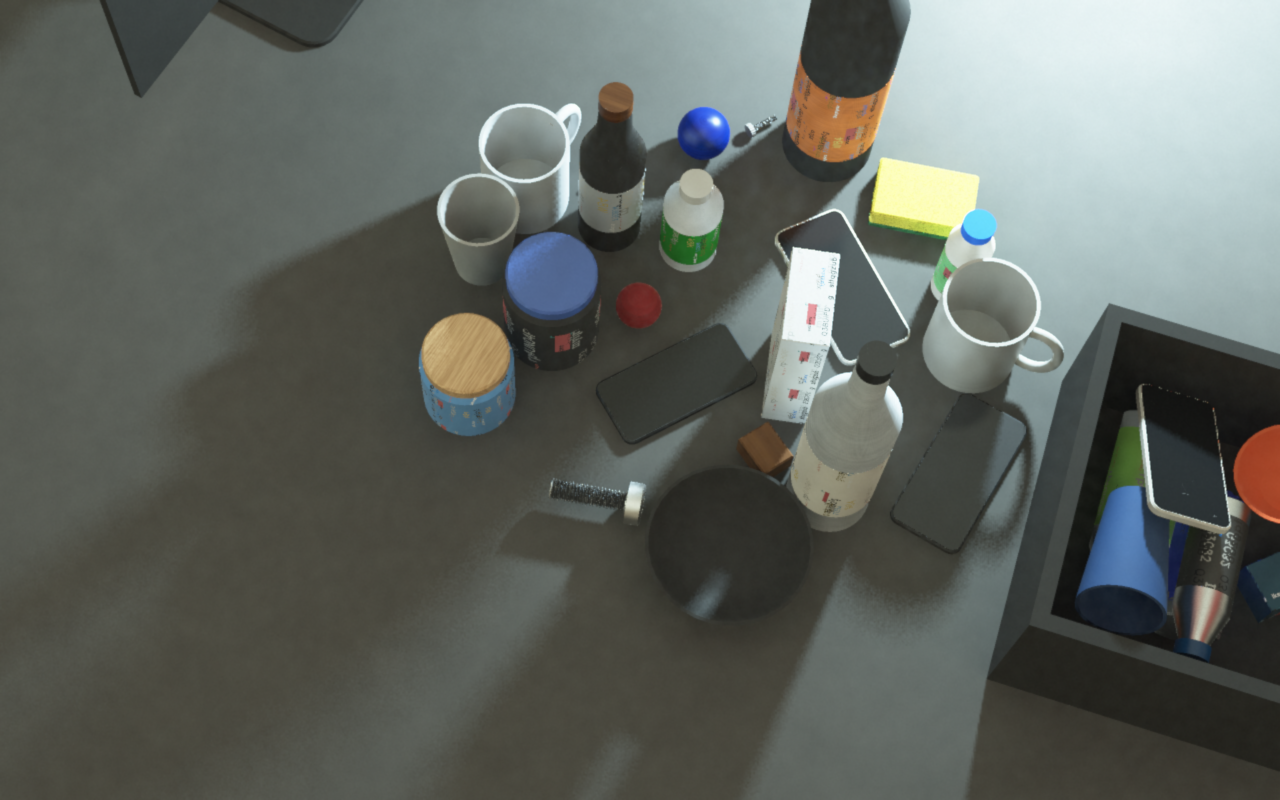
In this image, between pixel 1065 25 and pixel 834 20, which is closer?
pixel 834 20

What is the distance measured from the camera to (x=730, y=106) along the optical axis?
1944mm

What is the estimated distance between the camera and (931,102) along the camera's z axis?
195.5cm

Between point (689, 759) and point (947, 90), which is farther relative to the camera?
point (947, 90)

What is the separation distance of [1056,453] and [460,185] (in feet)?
1.915

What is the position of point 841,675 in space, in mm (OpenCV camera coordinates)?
(176, 241, 1727)

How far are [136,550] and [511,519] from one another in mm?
332

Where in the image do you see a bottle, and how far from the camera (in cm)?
(691,222), 178.9 cm

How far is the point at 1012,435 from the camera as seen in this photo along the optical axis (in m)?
1.812

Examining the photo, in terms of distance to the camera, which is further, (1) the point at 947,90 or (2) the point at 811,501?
(1) the point at 947,90

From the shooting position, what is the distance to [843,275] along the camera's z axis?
1.868 meters

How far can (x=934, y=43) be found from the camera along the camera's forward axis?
6.503 feet

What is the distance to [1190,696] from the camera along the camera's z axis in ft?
5.274

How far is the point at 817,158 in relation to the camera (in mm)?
1879

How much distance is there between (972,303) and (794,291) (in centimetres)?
25.4

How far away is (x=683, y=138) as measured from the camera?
1887mm

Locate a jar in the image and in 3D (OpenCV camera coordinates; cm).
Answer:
(551, 301), at (-7.7, -8.6, 171.9)

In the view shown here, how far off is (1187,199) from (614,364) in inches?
23.17

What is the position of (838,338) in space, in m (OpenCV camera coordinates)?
(0.186, -0.057, 1.843)
